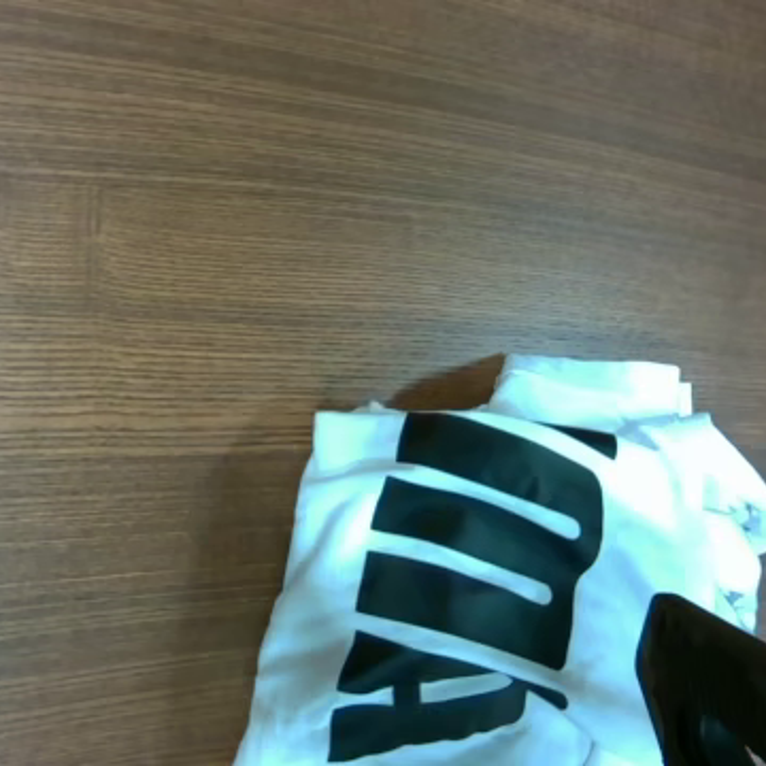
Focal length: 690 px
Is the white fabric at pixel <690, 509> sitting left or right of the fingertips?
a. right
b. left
a
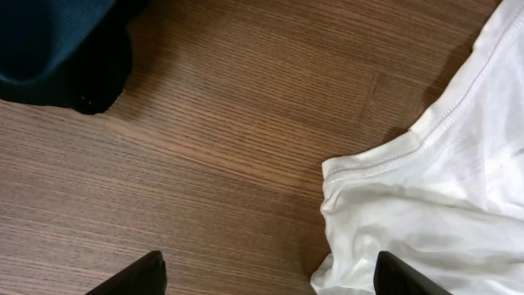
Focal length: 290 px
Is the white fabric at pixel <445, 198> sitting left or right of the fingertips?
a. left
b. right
b
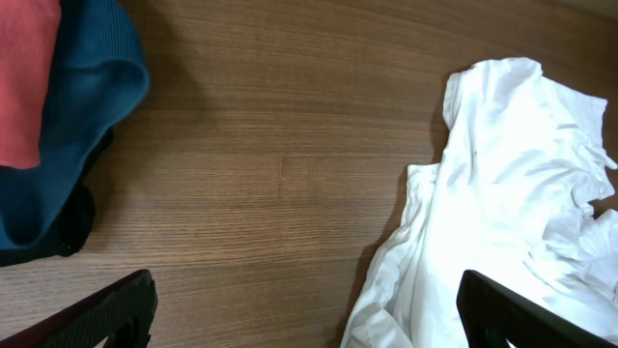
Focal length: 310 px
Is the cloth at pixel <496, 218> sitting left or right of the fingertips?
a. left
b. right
b
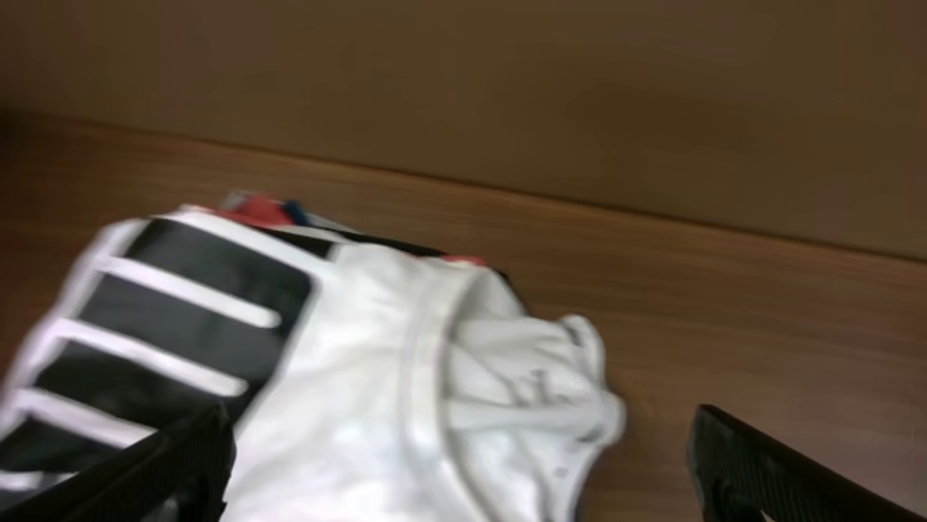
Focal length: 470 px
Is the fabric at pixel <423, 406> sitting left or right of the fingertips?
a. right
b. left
b
